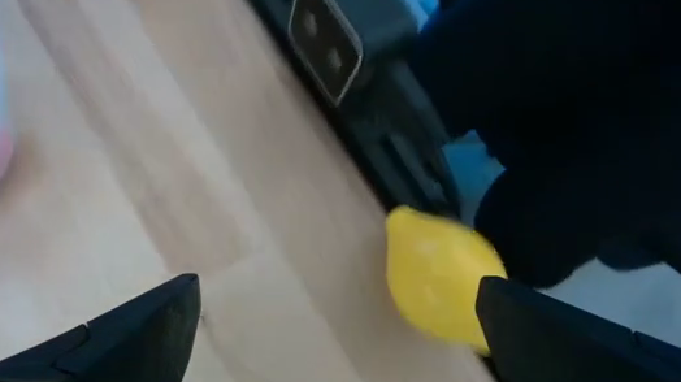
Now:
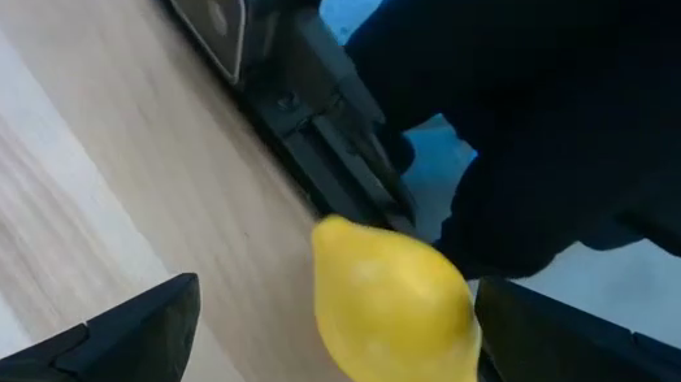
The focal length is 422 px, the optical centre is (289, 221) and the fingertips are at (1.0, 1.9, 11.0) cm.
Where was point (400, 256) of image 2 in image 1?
[456, 237]
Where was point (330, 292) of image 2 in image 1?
[400, 263]
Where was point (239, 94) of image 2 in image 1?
[334, 113]
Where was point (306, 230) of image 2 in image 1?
[378, 218]
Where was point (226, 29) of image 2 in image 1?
[339, 69]
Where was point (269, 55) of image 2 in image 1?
[364, 88]
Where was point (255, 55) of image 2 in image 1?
[356, 88]
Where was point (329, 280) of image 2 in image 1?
[402, 251]
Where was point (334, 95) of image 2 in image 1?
[414, 120]
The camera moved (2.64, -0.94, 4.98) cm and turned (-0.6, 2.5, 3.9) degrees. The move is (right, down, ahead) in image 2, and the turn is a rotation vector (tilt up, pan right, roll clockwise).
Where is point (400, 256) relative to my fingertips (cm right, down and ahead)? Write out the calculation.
Match in image 1: (456, 237)
Lens distortion: small
With the camera's turn undone = (456, 237) rotated by (0.6, -2.5, -3.9) degrees = (436, 222)
Parallax in x = 436 − 400 = 36 px
Pixels from centre = 436 − 289 = 147 px
Depth = (focal length × move right − pixels from centre × move ahead) / parallax = (422 × 2.64 − 147 × 4.98) / 36 = (1114.08 − 732.06) / 36 = 382.02 / 36 = 10.6 cm
Right of the camera = (x − centre x) × depth / focal length = (400 − 289) × 10.6 / 422 = 2.8 cm
Down from the camera = (y − centre y) × depth / focal length = (256 − 221) × 10.6 / 422 = 0.9 cm
Offset = (right, down, depth) − fingertips = (2.8, 0.9, 10.6) − (1.0, 1.9, 11.0) = (1.8, -1.0, -0.4) cm
Between the fingers? maybe
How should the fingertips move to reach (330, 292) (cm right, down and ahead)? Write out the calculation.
Match in image 1: (400, 263)
Lens distortion: small
With the camera's turn undone = (400, 263) rotated by (0.6, -2.5, -3.9) degrees = (383, 251)
Parallax in x = 383 − 330 = 53 px
Pixels from centre = 383 − 289 = 94 px
Depth = (focal length × move right − pixels from centre × move ahead) / parallax = (422 × 2.64 − 94 × 4.98) / 53 = (1114.08 − 468.12) / 53 = 645.96 / 53 = 12.2 cm
Right of the camera = (x − centre x) × depth / focal length = (330 − 289) × 12.2 / 422 = 1.2 cm
Down from the camera = (y − centre y) × depth / focal length = (292 − 221) × 12.2 / 422 = 2.1 cm
Offset = (right, down, depth) − fingertips = (1.2, 2.1, 12.2) − (1.0, 1.9, 11.0) = (0.2, 0.2, 1.2) cm
Between the fingers? maybe
